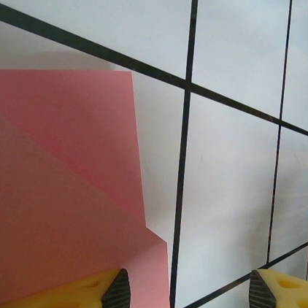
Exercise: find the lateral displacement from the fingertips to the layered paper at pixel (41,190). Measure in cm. 3.9 left
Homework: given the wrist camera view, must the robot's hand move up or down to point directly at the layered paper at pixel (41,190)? up
